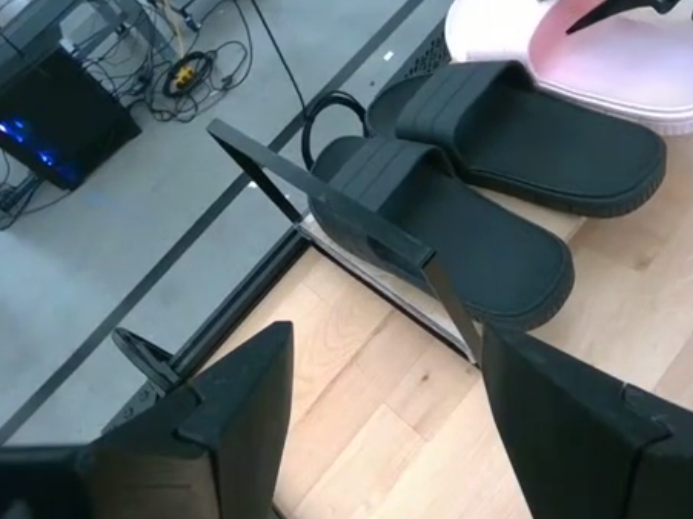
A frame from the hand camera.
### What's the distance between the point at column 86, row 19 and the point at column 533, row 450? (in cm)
My estimate is 298.9 cm.

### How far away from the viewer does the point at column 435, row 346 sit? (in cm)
Somewhere near 39.9 cm.

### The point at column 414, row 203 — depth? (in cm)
The depth is 37.7 cm.

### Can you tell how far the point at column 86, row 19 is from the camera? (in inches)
96.9 in from the camera.

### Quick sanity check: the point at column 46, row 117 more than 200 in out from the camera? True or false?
false

